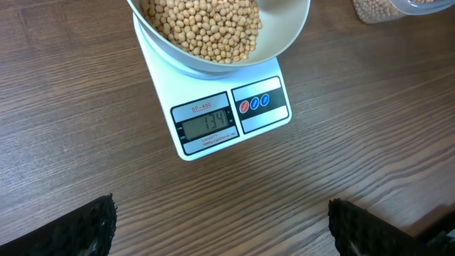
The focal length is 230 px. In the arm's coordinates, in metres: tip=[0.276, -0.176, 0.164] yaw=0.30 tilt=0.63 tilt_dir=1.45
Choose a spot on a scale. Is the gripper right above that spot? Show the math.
Scale: pixel (223, 107)
Going straight down, the gripper lands at: (184, 174)
Error right in the image: about 0.040 m
Error up in the image: about 0.076 m
Image right, in the arm's axes = (cos(yaw), sin(yaw)) = (cos(0.30), sin(0.30)) = (0.955, 0.296)
Image up, in the arm's axes = (-sin(yaw), cos(yaw)) = (-0.296, 0.955)
Move = error right * image right + error up * image up = 0.040 * (0.955, 0.296) + 0.076 * (-0.296, 0.955) = (0.016, 0.084) m
New position = tip + move = (0.276, -0.176) + (0.016, 0.084) = (0.292, -0.092) m
Length of the move = sqrt(0.016^2 + 0.084^2) = 0.086 m
Lined up (within 0.02 m)? 0.086 >= 0.02, so no
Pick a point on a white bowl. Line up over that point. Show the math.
White bowl: pixel (283, 13)
Going straight down, the gripper lands at: (184, 174)
Error right in the image: about 0.088 m
Error up in the image: about 0.164 m
Image right, in the arm's axes = (cos(yaw), sin(yaw)) = (cos(0.30), sin(0.30)) = (0.955, 0.296)
Image up, in the arm's axes = (-sin(yaw), cos(yaw)) = (-0.296, 0.955)
Move = error right * image right + error up * image up = 0.088 * (0.955, 0.296) + 0.164 * (-0.296, 0.955) = (0.035, 0.183) m
New position = tip + move = (0.276, -0.176) + (0.035, 0.183) = (0.311, 0.007) m
Length of the move = sqrt(0.035^2 + 0.183^2) = 0.186 m
Lined up to begin with (within 0.02 m)? 0.186 >= 0.02, so no
